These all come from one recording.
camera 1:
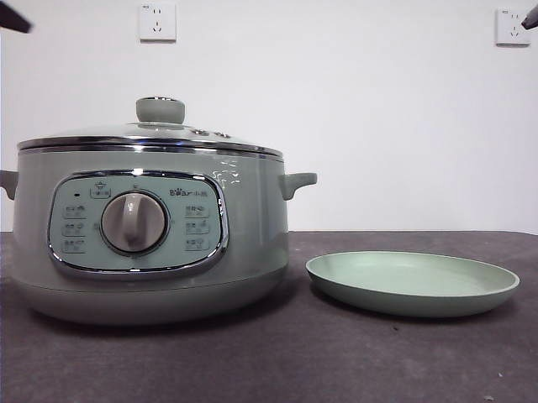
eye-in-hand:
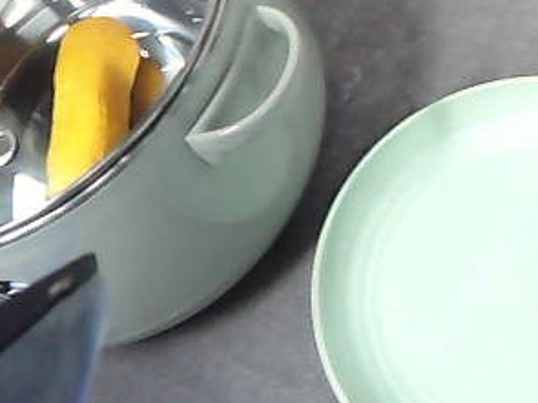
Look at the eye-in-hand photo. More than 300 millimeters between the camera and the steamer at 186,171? Yep.
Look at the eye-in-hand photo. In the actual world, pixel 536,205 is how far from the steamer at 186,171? They're about 168 millimeters apart.
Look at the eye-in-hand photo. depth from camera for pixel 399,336 It's 393 millimeters away.
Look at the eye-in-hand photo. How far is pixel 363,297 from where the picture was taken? Approximately 406 millimeters.
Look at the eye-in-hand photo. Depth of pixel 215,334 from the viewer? It's about 442 millimeters away.
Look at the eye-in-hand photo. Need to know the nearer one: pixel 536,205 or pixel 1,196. It's pixel 536,205.
